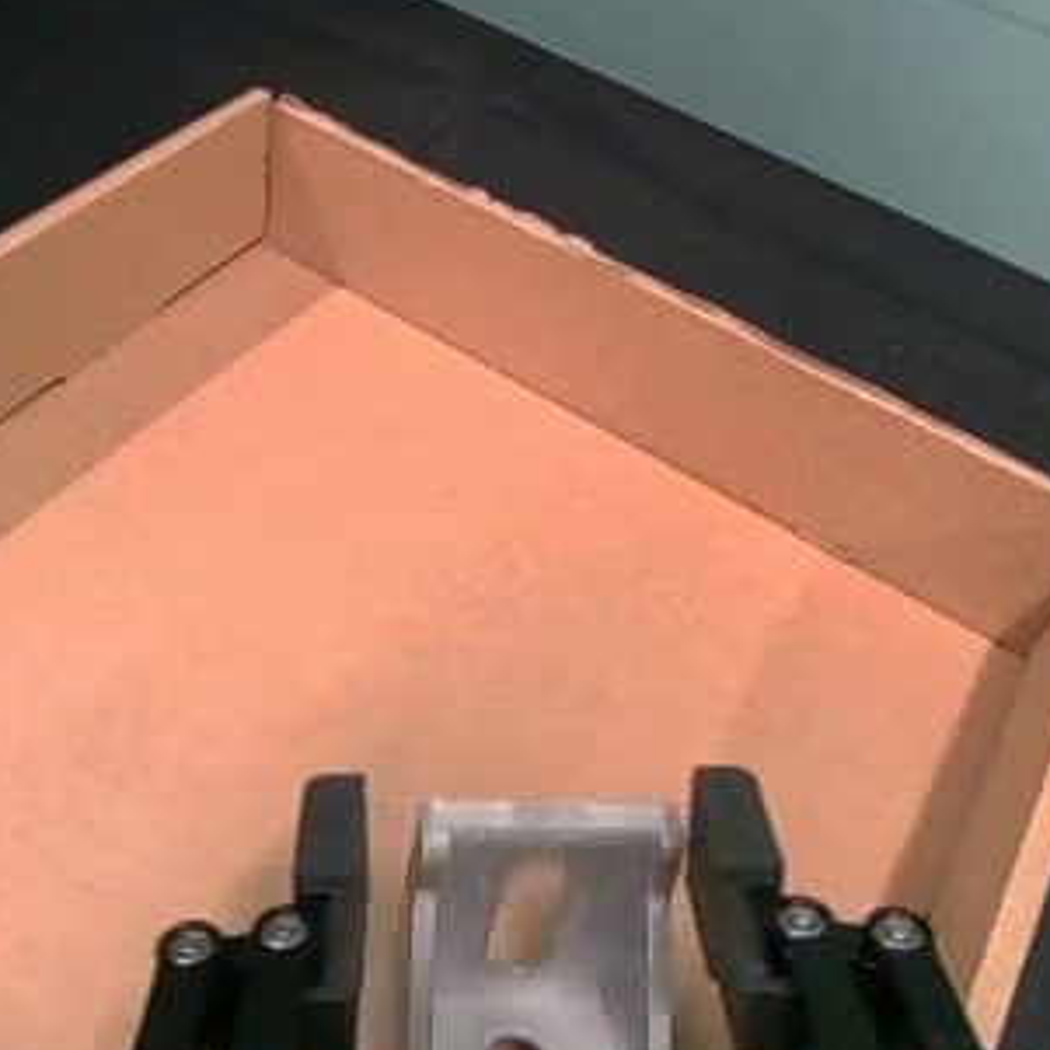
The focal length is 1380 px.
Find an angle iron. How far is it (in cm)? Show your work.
Pixel: (535, 978)
Opposite edges: (411, 958), (669, 961)
Size in the image = √((669 - 411)² + (961 - 958)²) = 258 px
Real size ≈ 3.5 cm
Depth = focal length · real size / size in the image = 1380 · 3.5 / 258 = 18.7 cm
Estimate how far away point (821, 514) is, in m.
0.27
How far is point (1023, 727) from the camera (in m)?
0.23
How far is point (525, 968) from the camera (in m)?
0.20
